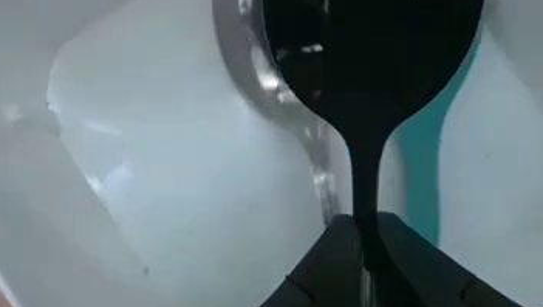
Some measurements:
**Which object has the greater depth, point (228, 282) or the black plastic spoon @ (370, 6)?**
Point (228, 282).

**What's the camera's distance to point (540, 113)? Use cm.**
Roughly 14.9 cm.

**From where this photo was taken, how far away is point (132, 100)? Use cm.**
Roughly 14.5 cm.

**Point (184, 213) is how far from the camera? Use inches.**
Roughly 5.7 in.

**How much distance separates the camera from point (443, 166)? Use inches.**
Roughly 5.7 in.

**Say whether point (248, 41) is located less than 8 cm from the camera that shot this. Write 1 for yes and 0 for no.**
0

